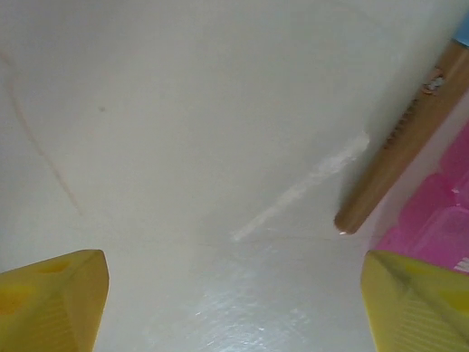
**If this photo were printed mirror-reversed across a two-page spread, which page would the wooden pencil near column 413, row 132 be on, left or right?**
left

**Which border of the image, right or left, is farther from the pink case near column 467, row 214?**
left

**With 12 o'clock as straight ahead, which is closer to the direction of the wooden pencil near column 413, row 132 for a viewer in front of the camera looking back at it: 9 o'clock or 3 o'clock?**
9 o'clock

